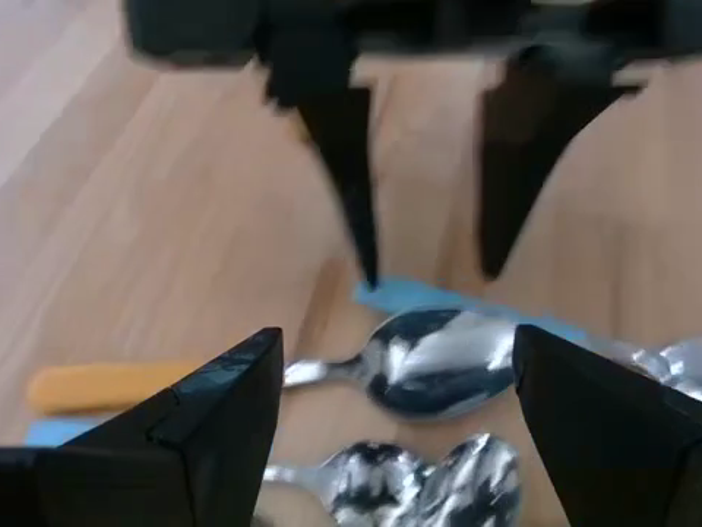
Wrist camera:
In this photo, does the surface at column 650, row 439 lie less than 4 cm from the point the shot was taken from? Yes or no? no
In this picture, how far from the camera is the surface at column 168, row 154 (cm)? Roughly 25.1 cm from the viewpoint.
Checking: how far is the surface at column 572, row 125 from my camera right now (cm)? The camera is 14.9 cm from the surface at column 572, row 125.
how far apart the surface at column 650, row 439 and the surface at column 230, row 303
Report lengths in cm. I'd say 16.7 cm.
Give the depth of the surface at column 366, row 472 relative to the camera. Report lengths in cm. About 15.8 cm.
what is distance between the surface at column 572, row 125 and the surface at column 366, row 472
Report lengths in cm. 13.1 cm
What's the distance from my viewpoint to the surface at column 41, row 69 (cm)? 30.0 cm from the camera.
